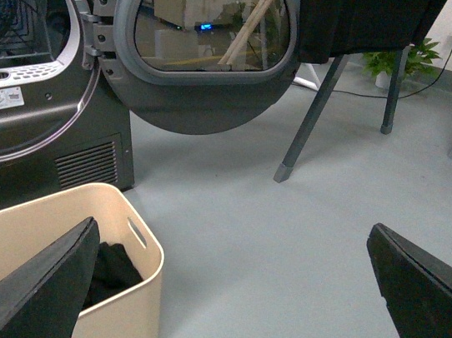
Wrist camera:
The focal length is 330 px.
How far in front of the tool tip does the beige hamper at 113,310 sit along the gripper's pointing direction, ignoring sideways offset in cm? Answer "None" if you can't see it. Answer: 20
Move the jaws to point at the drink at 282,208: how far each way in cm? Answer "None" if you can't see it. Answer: None
